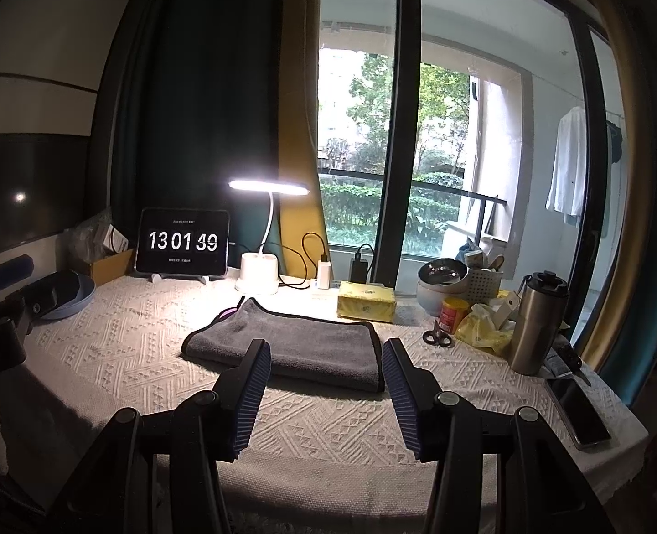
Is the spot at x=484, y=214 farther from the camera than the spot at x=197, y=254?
yes
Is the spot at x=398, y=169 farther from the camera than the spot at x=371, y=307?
yes
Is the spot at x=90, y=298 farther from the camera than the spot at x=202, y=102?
no
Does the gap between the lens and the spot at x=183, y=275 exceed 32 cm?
yes
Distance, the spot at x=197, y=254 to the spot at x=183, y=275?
about 6.4 cm
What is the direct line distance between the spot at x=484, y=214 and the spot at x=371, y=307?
about 222.2 cm
